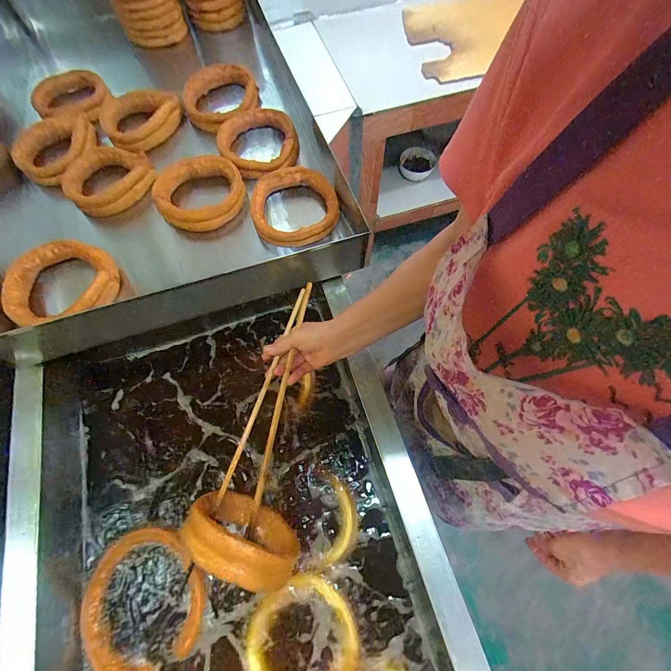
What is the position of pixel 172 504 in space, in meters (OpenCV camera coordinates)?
(-0.270, 0.281, 0.549)

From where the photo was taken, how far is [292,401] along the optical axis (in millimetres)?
601

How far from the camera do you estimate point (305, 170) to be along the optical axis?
63.0 cm

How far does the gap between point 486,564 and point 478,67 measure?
1644mm

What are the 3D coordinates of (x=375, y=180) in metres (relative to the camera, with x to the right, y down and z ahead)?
(0.139, -0.539, 1.154)

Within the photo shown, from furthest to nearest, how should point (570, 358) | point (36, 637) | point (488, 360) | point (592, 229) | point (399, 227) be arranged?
point (399, 227), point (36, 637), point (488, 360), point (570, 358), point (592, 229)

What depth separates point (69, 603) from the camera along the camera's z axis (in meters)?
0.494

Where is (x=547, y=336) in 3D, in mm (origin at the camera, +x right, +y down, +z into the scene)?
(143, 1, 223)

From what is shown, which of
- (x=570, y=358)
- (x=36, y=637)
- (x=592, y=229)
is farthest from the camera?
(x=36, y=637)

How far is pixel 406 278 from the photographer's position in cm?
44.4

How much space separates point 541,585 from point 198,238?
1.548 meters

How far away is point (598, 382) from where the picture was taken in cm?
20.1

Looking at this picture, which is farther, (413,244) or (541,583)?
(413,244)

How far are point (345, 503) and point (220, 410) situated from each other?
0.273 meters

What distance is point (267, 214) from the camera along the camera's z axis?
26.28 inches

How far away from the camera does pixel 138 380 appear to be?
2.100 ft

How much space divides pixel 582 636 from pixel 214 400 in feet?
4.884

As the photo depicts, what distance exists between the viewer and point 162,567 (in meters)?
0.516

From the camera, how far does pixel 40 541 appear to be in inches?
20.01

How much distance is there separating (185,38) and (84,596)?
129.6 cm

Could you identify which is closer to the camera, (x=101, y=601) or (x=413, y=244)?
(x=101, y=601)

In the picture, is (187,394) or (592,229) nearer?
(592,229)

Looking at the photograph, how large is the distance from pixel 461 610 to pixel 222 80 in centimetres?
116.6
